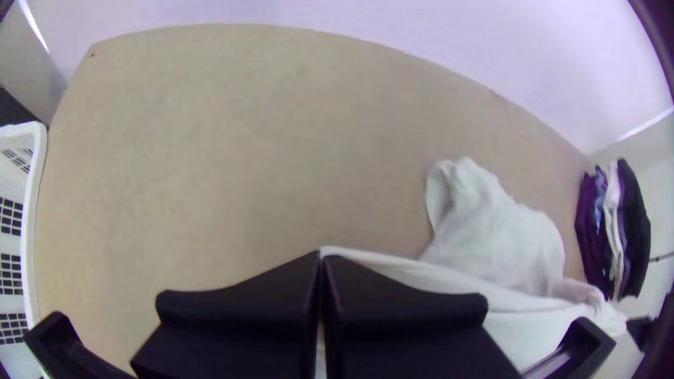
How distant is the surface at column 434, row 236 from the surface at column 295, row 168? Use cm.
13.0 cm
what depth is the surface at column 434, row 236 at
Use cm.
19.0 cm
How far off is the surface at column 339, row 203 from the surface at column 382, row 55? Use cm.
17.1 cm
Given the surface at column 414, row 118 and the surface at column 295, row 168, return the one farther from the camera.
The surface at column 414, row 118
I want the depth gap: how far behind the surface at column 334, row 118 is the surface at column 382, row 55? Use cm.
3.0 cm
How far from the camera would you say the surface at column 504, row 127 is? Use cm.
24.7 cm
